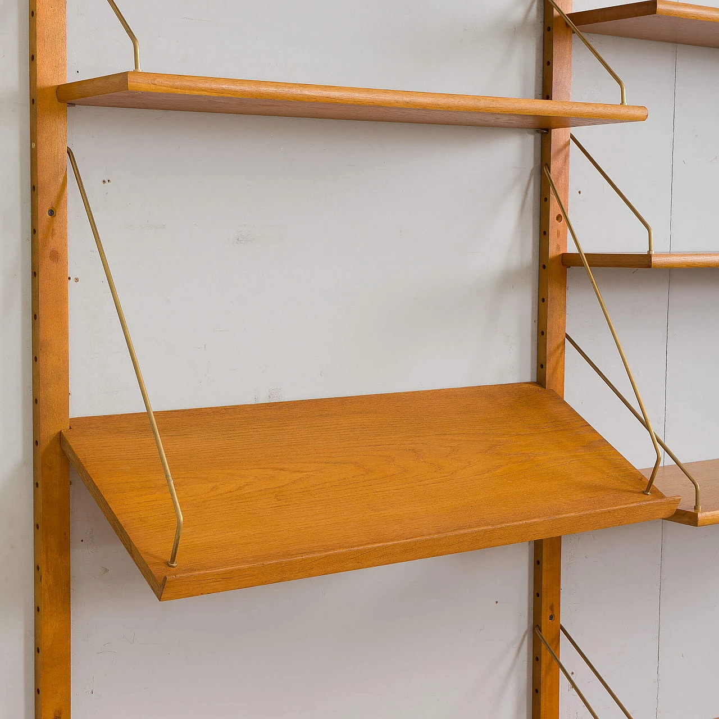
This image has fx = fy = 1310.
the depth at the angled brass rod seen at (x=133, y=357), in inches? Its depth is about 65.1 in.
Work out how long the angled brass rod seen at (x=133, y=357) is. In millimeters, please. Best guess, 540 mm.
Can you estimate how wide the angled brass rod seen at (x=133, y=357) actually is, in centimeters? 0.7 cm wide.
